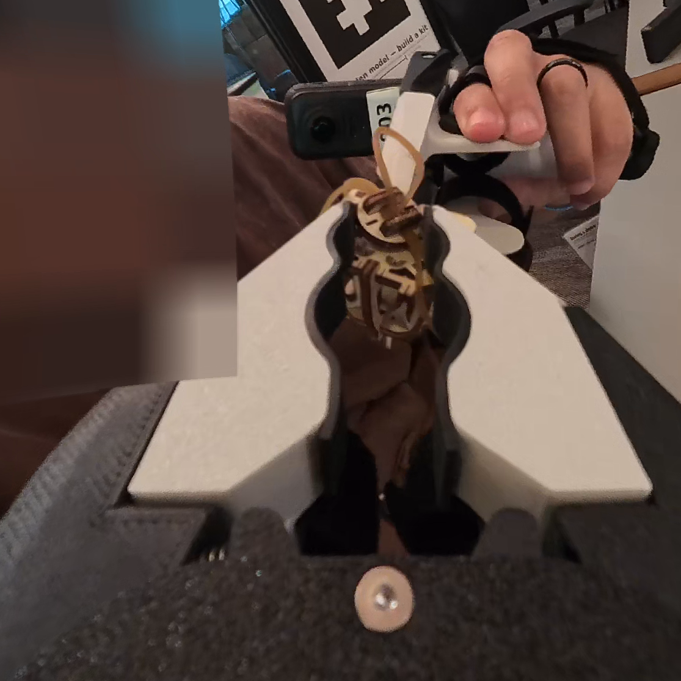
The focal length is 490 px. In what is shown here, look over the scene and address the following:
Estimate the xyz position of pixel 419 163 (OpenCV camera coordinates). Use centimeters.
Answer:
(2.7, -6.0, 15.7)

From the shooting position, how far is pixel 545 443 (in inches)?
2.74

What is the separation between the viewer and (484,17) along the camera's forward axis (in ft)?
4.026

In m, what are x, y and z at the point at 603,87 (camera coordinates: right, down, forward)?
(0.125, -0.120, 0.205)

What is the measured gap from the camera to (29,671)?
0.177 ft

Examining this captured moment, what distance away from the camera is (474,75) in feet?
0.610

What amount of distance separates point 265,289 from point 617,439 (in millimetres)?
67

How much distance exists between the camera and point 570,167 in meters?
0.204

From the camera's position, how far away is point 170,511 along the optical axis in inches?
2.71

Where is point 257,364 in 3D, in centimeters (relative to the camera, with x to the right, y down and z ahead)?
(-1.3, 0.3, 8.6)

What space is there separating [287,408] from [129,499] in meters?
0.023

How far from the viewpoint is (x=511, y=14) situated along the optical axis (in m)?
1.291

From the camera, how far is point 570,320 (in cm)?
8.8

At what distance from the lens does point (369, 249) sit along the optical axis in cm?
14.4
